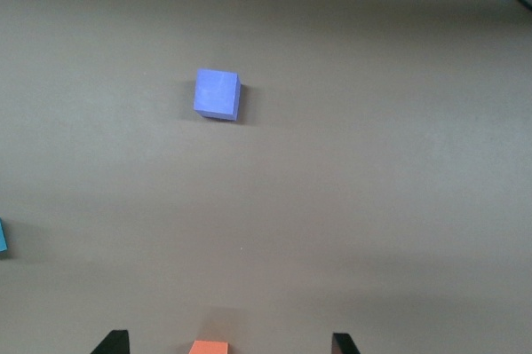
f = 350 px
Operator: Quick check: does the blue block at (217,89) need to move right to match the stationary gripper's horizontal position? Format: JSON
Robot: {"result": true}
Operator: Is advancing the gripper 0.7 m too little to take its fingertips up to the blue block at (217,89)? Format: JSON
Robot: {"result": false}
